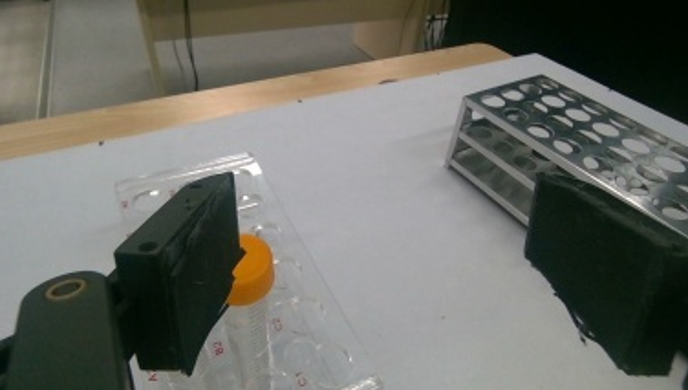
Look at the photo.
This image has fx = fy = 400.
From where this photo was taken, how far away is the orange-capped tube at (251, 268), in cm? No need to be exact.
12 cm

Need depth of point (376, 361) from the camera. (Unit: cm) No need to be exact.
23 cm

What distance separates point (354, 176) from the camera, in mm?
349 mm

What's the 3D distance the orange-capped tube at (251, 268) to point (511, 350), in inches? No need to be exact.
7 in

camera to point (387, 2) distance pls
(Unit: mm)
1638 mm

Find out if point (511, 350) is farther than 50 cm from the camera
no

